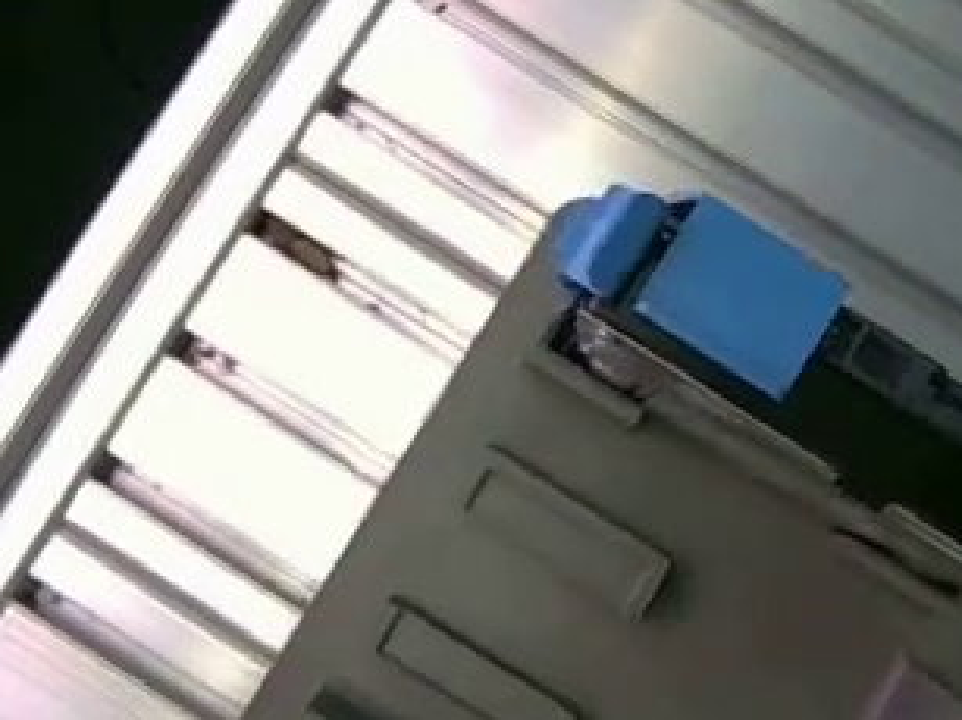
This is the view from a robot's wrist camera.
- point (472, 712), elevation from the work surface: 2 centimetres
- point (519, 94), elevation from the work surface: 0 centimetres
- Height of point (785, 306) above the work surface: 16 centimetres
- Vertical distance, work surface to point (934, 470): 16 centimetres
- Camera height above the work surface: 34 centimetres
